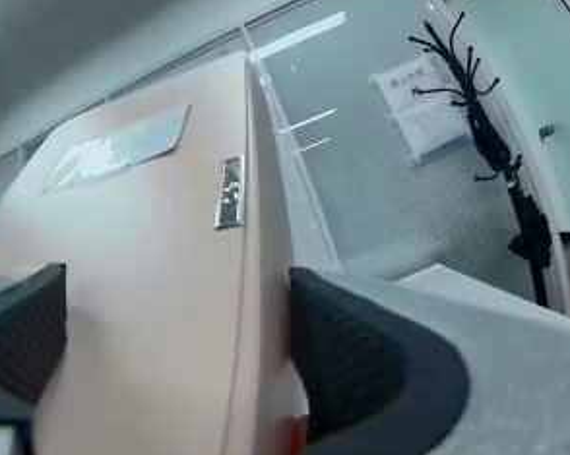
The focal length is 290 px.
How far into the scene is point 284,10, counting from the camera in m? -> 1.44 m
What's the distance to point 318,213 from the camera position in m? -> 1.50 m
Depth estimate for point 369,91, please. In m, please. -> 1.43 m
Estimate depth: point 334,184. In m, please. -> 1.49 m
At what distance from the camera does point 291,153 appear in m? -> 1.51 m
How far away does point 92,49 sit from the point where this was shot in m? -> 1.56 m
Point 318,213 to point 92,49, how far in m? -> 1.99 m
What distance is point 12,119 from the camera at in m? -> 1.70 m
